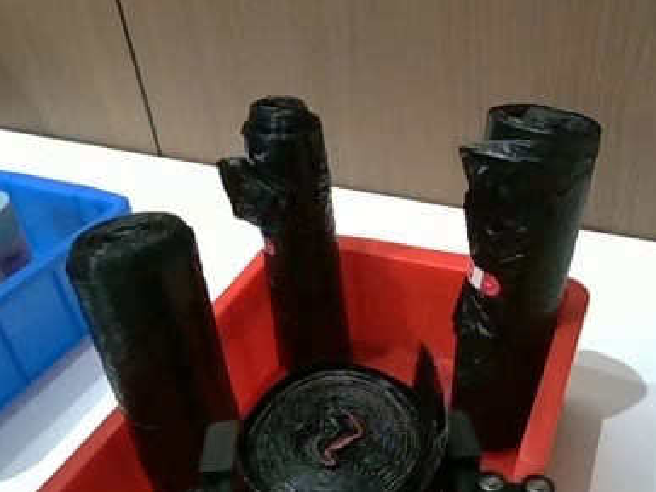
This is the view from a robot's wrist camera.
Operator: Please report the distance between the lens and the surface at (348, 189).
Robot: Roughly 0.58 m.
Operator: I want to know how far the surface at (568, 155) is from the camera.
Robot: 0.26 m from the camera.
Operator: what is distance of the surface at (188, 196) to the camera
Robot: 0.61 m, roughly.
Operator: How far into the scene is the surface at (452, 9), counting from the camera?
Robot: Estimated at 0.45 m.
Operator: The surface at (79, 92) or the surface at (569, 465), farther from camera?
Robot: Probably the surface at (79, 92).
